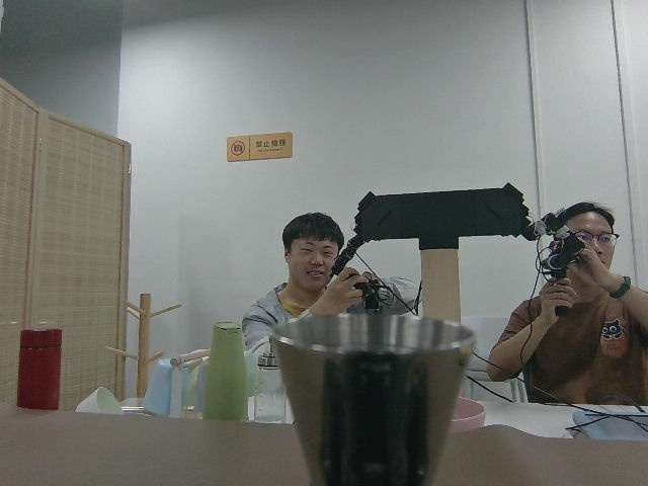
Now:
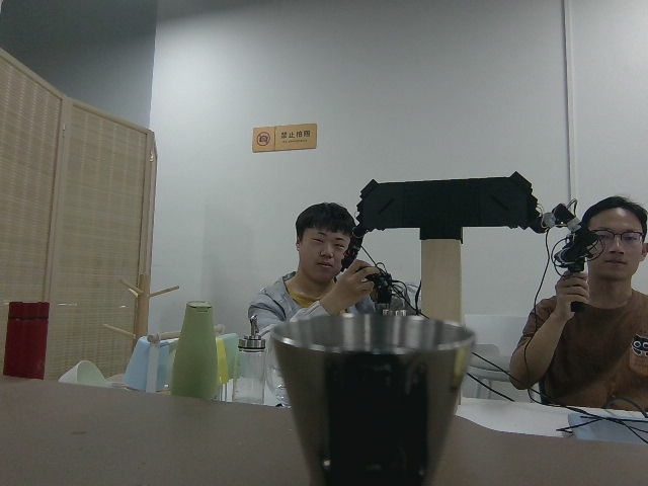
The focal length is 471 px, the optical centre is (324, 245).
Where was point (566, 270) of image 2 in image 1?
[551, 276]
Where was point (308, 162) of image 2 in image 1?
[284, 171]
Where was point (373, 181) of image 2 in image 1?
[370, 194]
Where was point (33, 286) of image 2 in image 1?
[14, 307]
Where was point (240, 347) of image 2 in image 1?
[260, 365]
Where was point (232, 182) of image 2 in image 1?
[207, 192]
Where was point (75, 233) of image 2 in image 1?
[55, 250]
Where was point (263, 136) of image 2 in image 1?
[238, 145]
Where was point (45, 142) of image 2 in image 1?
[22, 157]
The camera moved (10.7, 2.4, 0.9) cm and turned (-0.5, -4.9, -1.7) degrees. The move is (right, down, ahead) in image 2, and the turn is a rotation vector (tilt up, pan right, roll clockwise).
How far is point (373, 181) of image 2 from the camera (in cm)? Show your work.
In image 1: (370, 194)
Lens distortion: small
With the camera's turn undone = (370, 194) rotated by (0.5, 4.9, 1.7) degrees = (413, 191)
Parallax in x = 413 − 373 = 40 px
Pixels from centre = 413 − 324 = 89 px
Depth = (focal length × move right − pixels from centre × move ahead) ÷ parallax = (471 × 10.7 − 89 × 0.9) ÷ 40 = (5039.7 − 80.1) ÷ 40 = 4959.6 ÷ 40 = 124.0 cm
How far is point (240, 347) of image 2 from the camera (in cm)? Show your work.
In image 1: (260, 365)
Lens distortion: small
With the camera's turn undone = (260, 365) rotated by (0.5, 4.9, 1.7) degrees = (297, 358)
Parallax in x = 297 − 240 = 57 px
Pixels from centre = 297 − 324 = -27 px
Depth = (focal length × move right − pixels from centre × move ahead) ÷ parallax = (471 × 10.7 − (-27) × 0.9) ÷ 57 = (5039.7 − (-24.3)) ÷ 57 = 5064 ÷ 57 = 88.8 cm
